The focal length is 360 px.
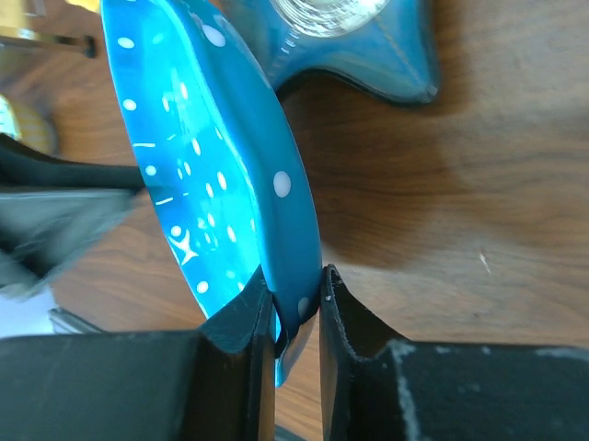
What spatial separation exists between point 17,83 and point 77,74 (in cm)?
22.5

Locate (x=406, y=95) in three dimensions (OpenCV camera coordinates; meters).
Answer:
(0.048, -0.060, 0.165)

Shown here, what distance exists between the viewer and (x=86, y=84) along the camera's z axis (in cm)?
43.5

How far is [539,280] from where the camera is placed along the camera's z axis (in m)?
0.19

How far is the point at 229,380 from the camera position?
0.05 meters

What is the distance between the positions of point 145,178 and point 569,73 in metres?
0.25

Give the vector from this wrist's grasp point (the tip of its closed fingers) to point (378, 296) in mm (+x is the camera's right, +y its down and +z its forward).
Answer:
(55, 31, 101)

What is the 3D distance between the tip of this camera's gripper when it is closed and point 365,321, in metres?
0.07

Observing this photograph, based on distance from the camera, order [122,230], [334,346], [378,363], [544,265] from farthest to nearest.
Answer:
[122,230], [544,265], [334,346], [378,363]

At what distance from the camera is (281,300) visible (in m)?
0.11

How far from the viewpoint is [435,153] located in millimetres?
203

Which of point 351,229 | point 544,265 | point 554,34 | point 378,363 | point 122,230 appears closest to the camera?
point 378,363

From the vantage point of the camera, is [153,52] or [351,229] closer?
[153,52]

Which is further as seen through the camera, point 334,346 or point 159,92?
point 159,92

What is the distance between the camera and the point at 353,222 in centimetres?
24.8

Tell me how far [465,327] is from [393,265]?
0.184 feet

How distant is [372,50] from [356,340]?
0.563 feet

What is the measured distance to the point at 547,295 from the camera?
0.19 meters

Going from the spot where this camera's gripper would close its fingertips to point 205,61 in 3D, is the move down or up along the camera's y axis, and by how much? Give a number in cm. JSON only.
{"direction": "up", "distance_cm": 6.5}

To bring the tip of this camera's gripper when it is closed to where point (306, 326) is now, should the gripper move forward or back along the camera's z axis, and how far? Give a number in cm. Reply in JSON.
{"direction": "back", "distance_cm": 2.7}

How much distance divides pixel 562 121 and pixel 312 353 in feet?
0.78

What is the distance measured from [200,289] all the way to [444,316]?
0.523ft

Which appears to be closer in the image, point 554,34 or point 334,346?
point 334,346

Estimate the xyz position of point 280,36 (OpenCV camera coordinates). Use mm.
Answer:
(-14, -124, 234)

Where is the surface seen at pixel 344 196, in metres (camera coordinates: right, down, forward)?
(0.029, -0.021, 0.247)

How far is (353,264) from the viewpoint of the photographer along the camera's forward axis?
257mm

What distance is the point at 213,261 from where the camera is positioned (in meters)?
0.24
